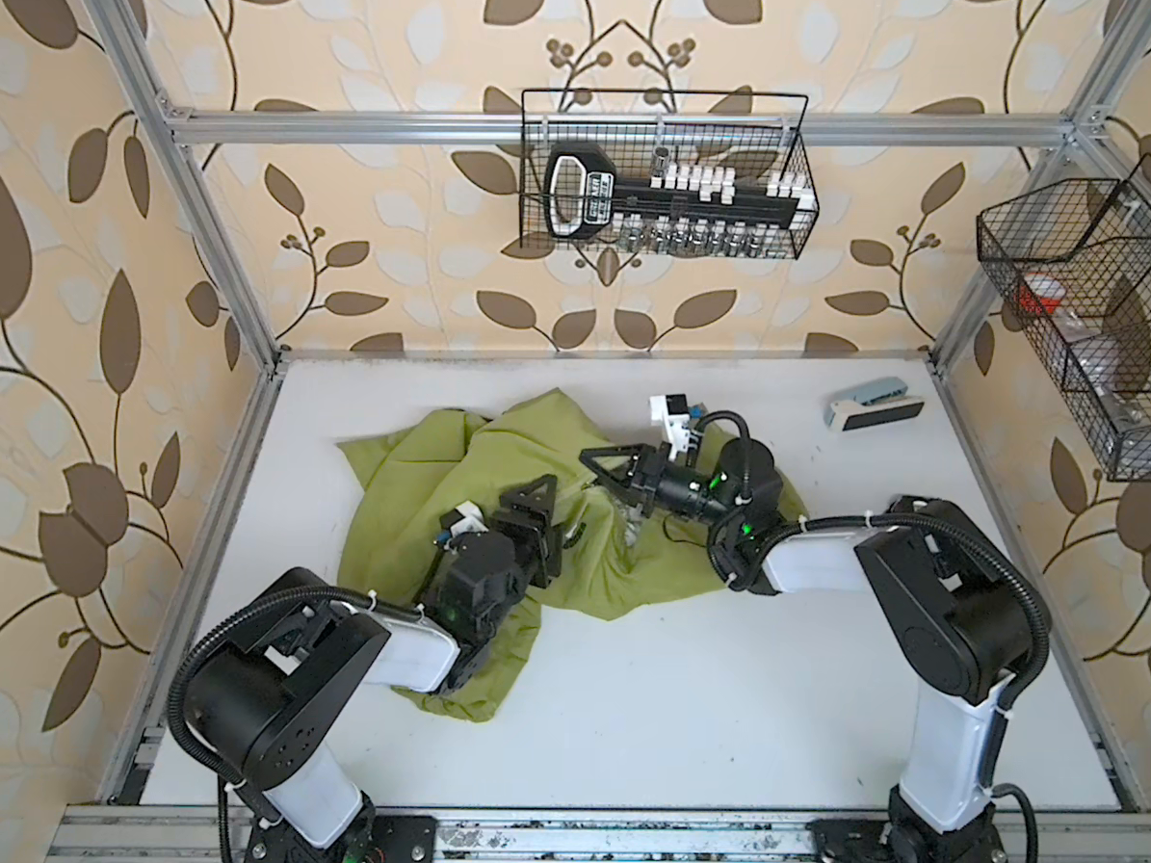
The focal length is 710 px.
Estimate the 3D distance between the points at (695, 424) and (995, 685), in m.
0.408
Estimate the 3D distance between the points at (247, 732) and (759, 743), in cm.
61.6
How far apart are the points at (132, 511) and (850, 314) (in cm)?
112.0
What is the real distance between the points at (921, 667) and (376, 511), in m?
0.703
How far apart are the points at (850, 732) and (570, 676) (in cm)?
34.7
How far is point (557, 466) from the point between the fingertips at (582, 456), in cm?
3.7
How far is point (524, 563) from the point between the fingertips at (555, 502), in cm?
12.5
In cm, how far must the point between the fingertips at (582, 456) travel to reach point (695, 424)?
14.2
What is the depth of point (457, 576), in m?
0.691
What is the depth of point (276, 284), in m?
1.154
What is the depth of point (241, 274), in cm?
113.4
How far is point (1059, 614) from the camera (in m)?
0.986
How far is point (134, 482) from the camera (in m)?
0.912
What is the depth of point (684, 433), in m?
0.861
